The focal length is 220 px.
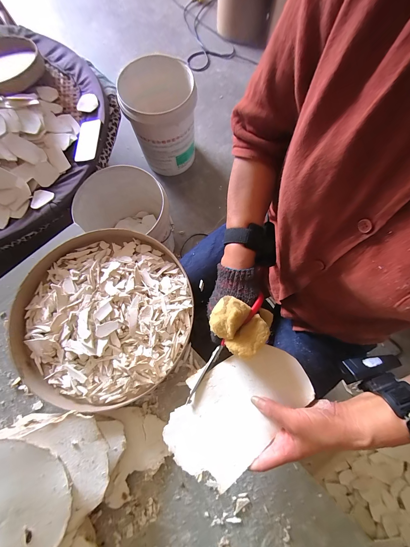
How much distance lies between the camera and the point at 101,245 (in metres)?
0.446

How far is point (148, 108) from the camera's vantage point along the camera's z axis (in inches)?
37.00

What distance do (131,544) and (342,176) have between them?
1.792 ft

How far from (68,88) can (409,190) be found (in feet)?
3.306

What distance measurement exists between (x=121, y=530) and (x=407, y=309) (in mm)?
479

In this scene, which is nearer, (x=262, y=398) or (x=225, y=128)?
(x=262, y=398)

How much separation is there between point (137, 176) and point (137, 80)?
37.9cm

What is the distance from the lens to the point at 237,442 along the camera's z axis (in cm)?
29.6

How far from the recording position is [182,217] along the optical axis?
1031mm

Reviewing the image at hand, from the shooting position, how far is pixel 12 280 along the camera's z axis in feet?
1.445

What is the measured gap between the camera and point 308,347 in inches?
16.47

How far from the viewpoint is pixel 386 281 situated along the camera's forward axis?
8.12 inches

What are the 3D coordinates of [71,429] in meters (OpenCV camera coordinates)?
(-0.187, 0.219, 0.314)

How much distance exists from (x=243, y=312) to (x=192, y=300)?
0.452 ft

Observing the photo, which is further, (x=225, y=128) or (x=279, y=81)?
(x=225, y=128)

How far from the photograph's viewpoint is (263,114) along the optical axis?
26.3cm

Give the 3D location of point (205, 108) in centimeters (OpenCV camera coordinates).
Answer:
(0.3, -80.9, 109.4)

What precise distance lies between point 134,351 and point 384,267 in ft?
1.188

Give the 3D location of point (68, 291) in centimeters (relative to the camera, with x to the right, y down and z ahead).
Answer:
(-24.5, 3.3, 40.0)

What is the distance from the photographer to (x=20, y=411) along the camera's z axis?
376 millimetres

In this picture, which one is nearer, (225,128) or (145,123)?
(145,123)

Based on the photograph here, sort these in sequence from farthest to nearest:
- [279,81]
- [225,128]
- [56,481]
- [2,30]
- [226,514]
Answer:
[225,128] → [2,30] → [226,514] → [56,481] → [279,81]

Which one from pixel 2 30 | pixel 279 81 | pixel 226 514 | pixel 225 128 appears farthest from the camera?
pixel 225 128
